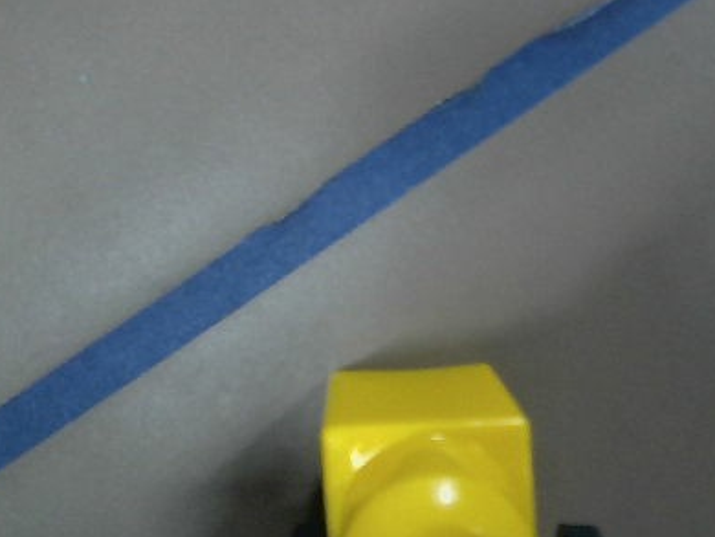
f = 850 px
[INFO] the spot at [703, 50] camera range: 16 cm
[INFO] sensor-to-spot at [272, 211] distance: 16 cm
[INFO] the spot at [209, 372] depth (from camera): 16 cm
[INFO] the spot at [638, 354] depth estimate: 16 cm
